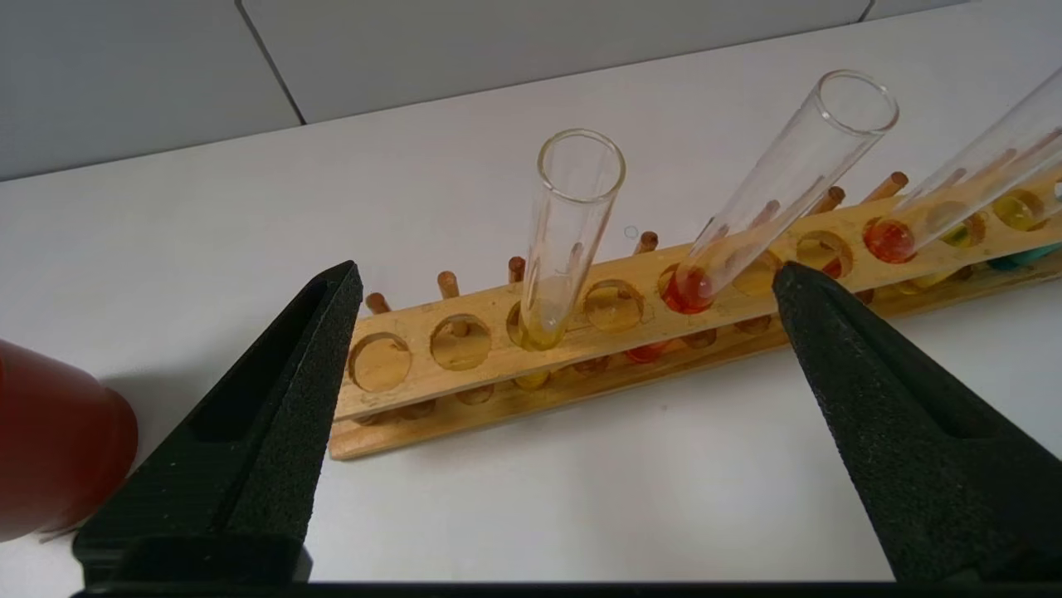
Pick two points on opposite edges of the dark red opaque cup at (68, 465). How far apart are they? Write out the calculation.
Physical span: about 7.4 cm
Opposite edges: (68, 365), (68, 526)
Span in the image = 526 - 365 = 161 px
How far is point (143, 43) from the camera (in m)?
0.28
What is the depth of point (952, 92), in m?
0.36
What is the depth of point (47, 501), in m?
0.22
